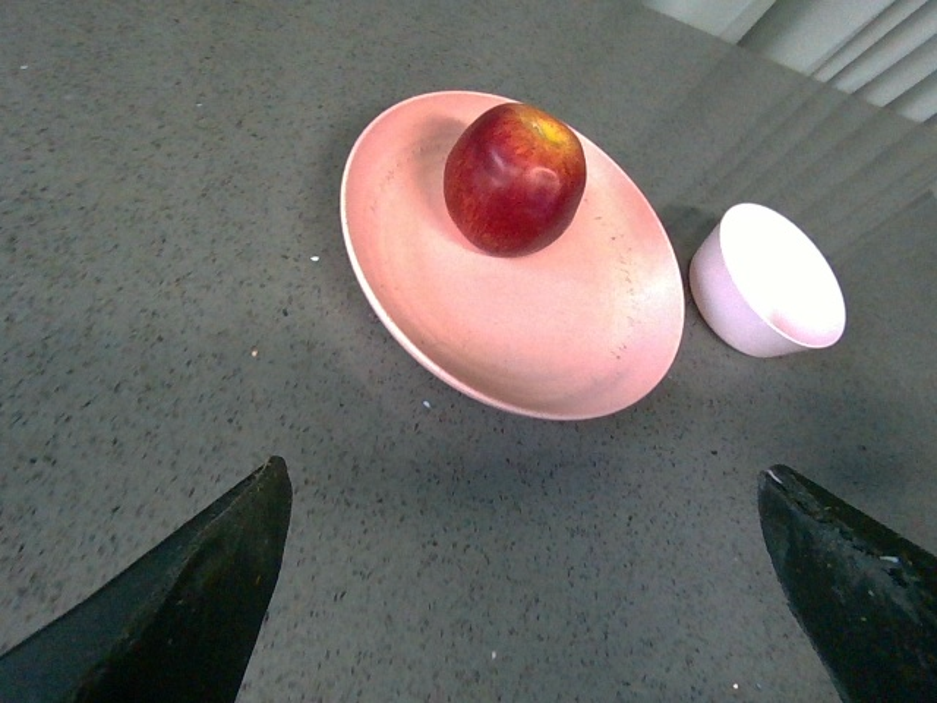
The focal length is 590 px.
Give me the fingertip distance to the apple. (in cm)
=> 23.4 centimeters
